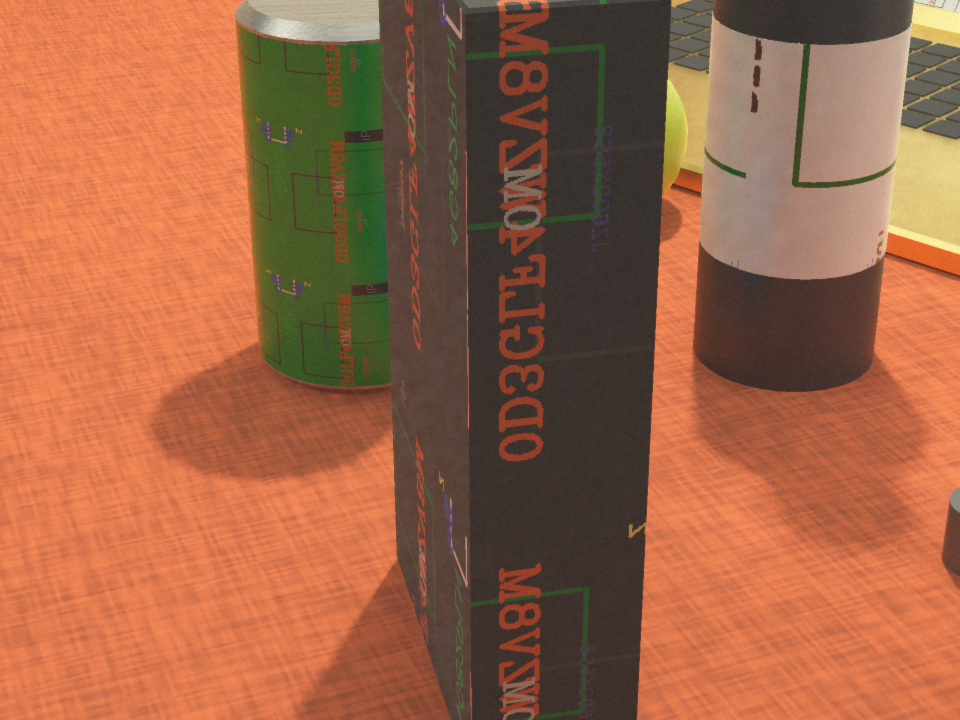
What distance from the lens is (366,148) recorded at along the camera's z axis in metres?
0.51

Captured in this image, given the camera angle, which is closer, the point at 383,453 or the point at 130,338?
the point at 383,453

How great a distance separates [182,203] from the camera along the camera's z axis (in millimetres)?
694

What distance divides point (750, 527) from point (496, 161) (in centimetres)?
19.7

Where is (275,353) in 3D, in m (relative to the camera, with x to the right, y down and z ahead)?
(-0.066, -0.002, 0.554)

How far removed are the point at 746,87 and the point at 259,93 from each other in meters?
0.15

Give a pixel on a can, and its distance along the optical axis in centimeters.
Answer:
(316, 189), 51.6 centimeters

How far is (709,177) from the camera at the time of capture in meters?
0.54

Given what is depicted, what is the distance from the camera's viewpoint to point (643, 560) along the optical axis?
0.37 m

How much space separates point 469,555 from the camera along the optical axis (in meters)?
0.36

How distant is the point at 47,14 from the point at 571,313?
0.67 metres

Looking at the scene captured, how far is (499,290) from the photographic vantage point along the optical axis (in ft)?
1.09

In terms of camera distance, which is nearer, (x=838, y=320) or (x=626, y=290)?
(x=626, y=290)

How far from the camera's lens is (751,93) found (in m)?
0.51

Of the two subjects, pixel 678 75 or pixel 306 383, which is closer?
pixel 306 383

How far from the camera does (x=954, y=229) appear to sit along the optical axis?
637 mm

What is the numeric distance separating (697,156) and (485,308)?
388 millimetres

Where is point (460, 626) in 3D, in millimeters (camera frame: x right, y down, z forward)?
(-4, 59, 381)
